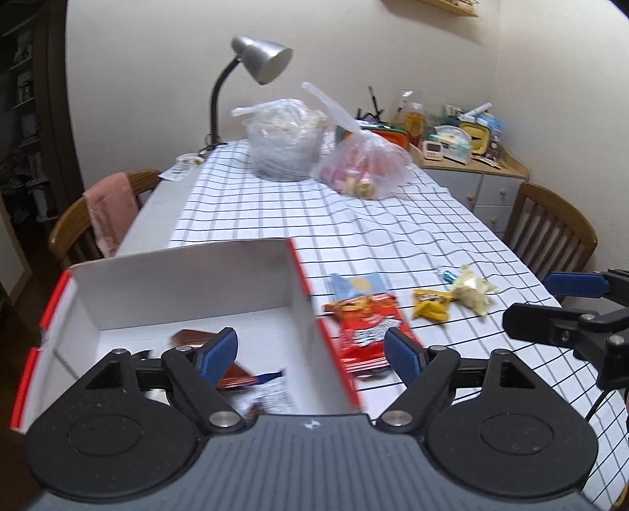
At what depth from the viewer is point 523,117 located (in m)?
0.92

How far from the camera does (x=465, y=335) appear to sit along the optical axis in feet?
1.17

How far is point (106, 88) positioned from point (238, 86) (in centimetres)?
52.4

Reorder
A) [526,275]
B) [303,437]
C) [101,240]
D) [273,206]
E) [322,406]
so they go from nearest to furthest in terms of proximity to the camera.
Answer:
[303,437] < [322,406] < [526,275] < [273,206] < [101,240]

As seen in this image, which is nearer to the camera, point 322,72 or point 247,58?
point 247,58

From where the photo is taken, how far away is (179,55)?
773mm

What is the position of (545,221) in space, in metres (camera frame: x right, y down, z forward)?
(0.953, -0.163, 0.906)

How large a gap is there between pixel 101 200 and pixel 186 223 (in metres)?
0.35

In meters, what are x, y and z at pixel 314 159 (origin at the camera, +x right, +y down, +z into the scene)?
(0.009, -0.262, 0.726)

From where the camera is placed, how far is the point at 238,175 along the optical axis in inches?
30.33

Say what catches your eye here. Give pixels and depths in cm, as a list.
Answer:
- brown packet (193, 337): 27.1 cm

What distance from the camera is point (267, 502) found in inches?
1.42

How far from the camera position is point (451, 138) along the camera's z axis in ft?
3.04

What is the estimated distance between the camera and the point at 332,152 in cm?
66.8

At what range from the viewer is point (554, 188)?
0.84 meters

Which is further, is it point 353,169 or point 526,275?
point 353,169

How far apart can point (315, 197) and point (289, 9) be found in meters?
0.76

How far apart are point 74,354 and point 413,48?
4.434ft
